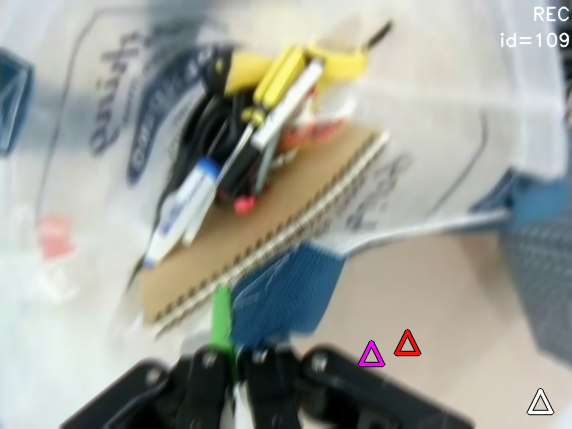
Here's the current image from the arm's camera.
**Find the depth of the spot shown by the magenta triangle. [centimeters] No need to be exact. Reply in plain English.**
Somewhere near 37 centimeters.

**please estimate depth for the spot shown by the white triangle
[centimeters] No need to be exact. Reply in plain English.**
I'd say 40 centimeters.

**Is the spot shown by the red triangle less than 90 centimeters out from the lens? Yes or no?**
yes

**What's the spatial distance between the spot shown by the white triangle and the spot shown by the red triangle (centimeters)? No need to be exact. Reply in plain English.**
I'd say 29 centimeters.

